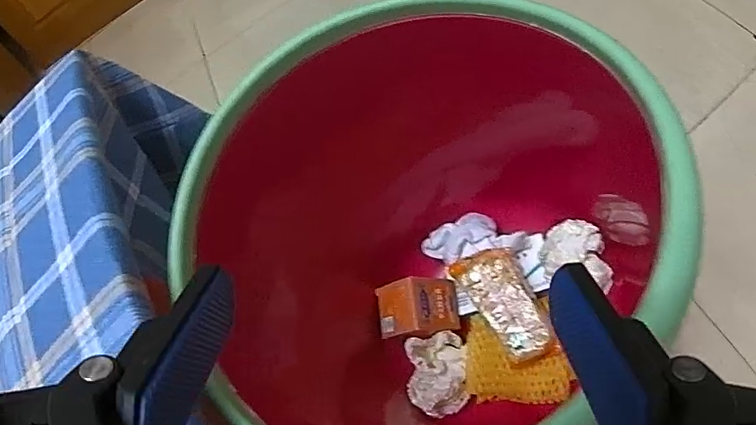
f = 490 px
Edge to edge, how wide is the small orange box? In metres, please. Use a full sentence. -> Measured across, the small orange box comes to 0.062 meters.
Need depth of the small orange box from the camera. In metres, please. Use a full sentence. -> The depth at the small orange box is 0.364 meters.
